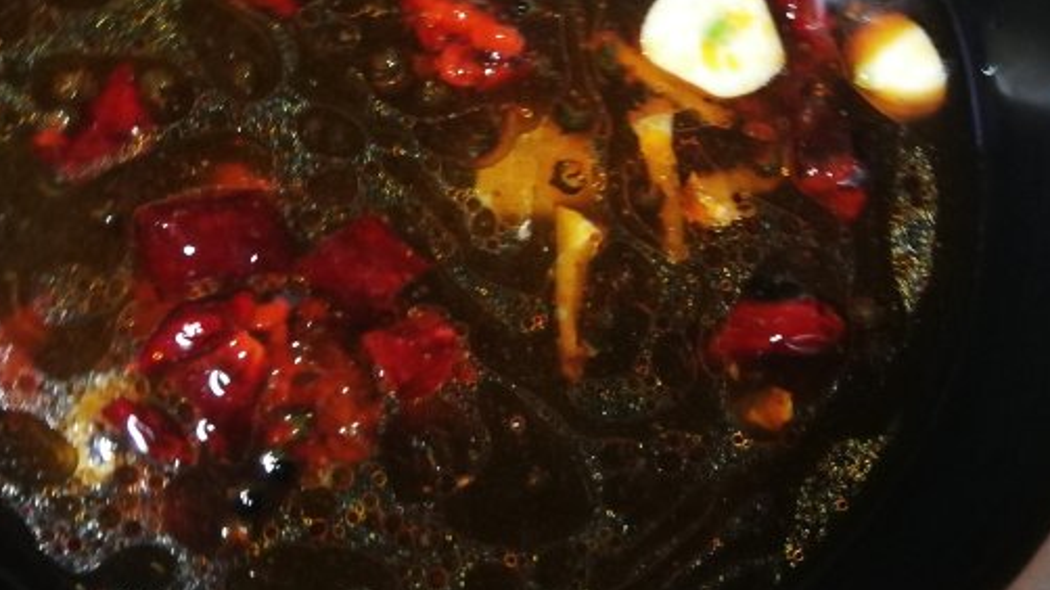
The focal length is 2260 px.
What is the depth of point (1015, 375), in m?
0.303
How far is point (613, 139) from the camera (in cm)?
32.0
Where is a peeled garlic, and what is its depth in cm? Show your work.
Pixel: (714, 34)
Opposite edges: (653, 3), (783, 67)
Apparent size = sqrt((783 - 653)**2 + (67 - 3)**2) = 145 px
True size ~ 2.1 cm
Depth = focal length * true size / apparent size = 2260 * 2.1 / 145 = 32.7 cm
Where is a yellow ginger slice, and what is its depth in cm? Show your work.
Pixel: (572, 285)
Opposite edges: (569, 381), (574, 210)
Apparent size = sqrt((574 - 569)**2 + (381 - 210)**2) = 171 px
True size ~ 2.4 cm
Depth = focal length * true size / apparent size = 2260 * 2.4 / 171 = 31.7 cm
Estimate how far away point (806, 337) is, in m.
0.315
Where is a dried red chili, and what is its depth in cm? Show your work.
Pixel: (777, 329)
Opposite edges: (705, 346), (843, 321)
Apparent size = sqrt((843 - 705)**2 + (346 - 321)**2) = 140 px
True size ~ 2.0 cm
Depth = focal length * true size / apparent size = 2260 * 2.0 / 140 = 32.3 cm
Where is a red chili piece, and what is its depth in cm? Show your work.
Pixel: (210, 239)
Opposite edges: (137, 247), (285, 229)
Apparent size = sqrt((285 - 137)**2 + (247 - 229)**2) = 149 px
True size ~ 2.1 cm
Depth = focal length * true size / apparent size = 2260 * 2.1 / 149 = 31.9 cm
